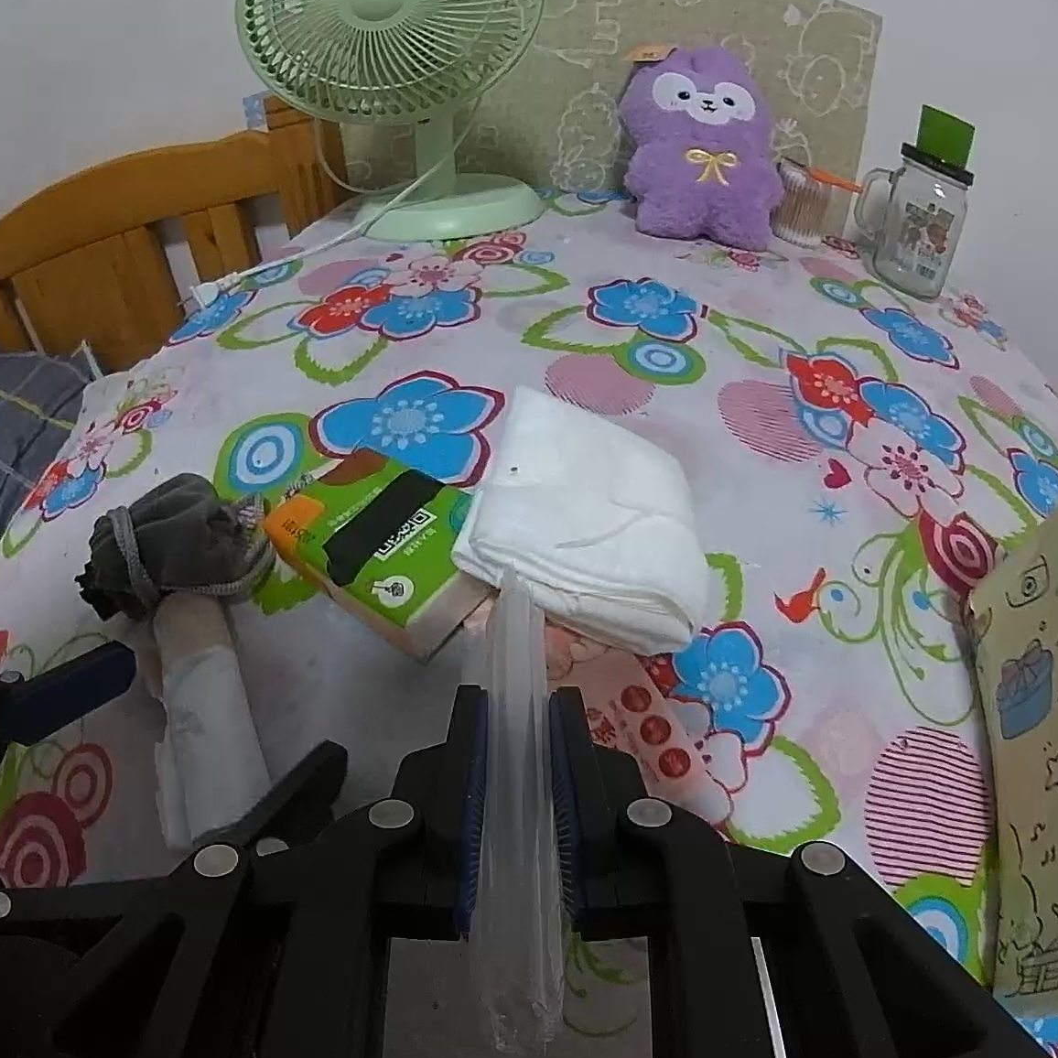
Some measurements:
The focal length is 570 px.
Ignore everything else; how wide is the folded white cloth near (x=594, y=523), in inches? 2.8 in.
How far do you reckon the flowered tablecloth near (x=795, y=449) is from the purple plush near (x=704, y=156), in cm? 30.2 cm.
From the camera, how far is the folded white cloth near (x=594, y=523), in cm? 15.5 cm.
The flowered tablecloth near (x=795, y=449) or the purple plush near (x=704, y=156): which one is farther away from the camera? The purple plush.
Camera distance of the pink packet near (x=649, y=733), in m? 0.145 m.
